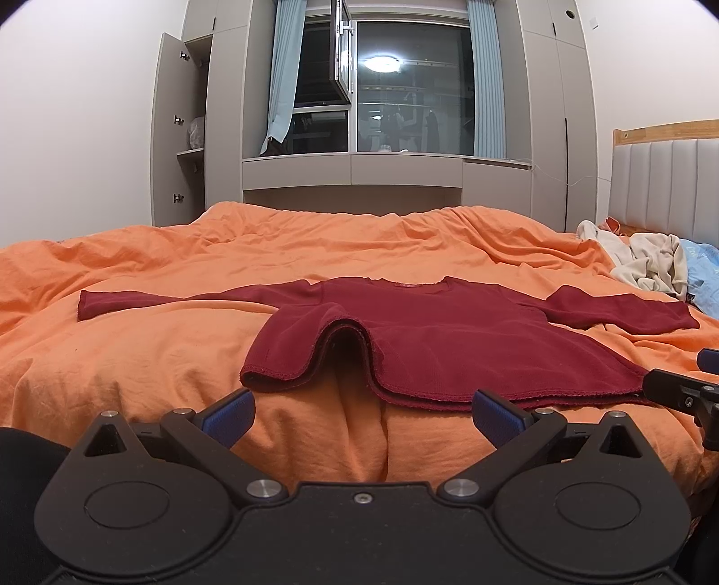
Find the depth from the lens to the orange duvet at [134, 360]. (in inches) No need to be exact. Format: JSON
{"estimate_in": 8}

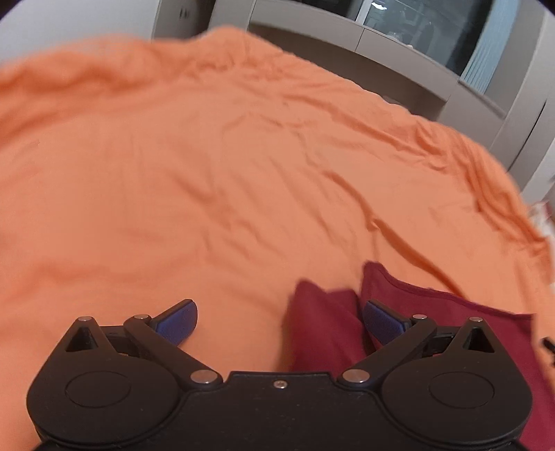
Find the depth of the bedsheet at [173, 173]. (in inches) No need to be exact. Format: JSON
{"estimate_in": 12}

